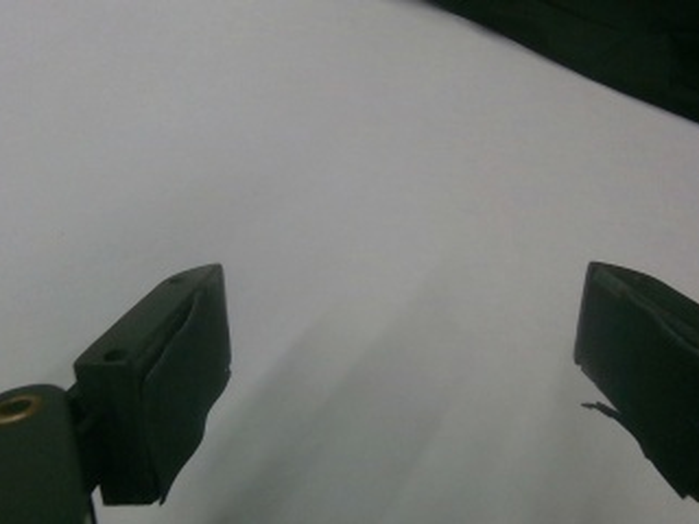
I want to know how far the spot at 662,182 is from the spot at 22,151. [centimeters] Digits only.
Answer:
24.8
How far into the scene is the spot at 662,182, counting from the camera? [centimeters] Digits only.
Answer:
19.3
Compared with the spot at 510,81, is the spot at 621,247 farther from the camera? True or false?
Answer:
False
How far into the scene is the spot at 558,243, counting from the camera? [centimeters] Digits only.
Answer:
16.9
